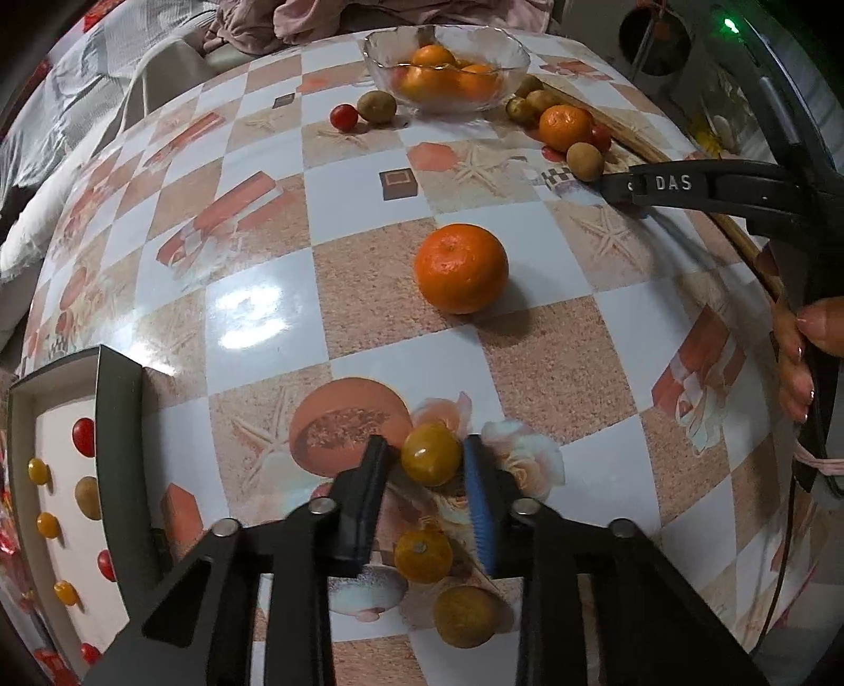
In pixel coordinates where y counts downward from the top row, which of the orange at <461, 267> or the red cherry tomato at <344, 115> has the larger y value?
The orange

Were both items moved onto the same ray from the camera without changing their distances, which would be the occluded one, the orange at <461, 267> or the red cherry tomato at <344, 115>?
The red cherry tomato

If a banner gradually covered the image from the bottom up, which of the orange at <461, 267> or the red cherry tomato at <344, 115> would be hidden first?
The orange

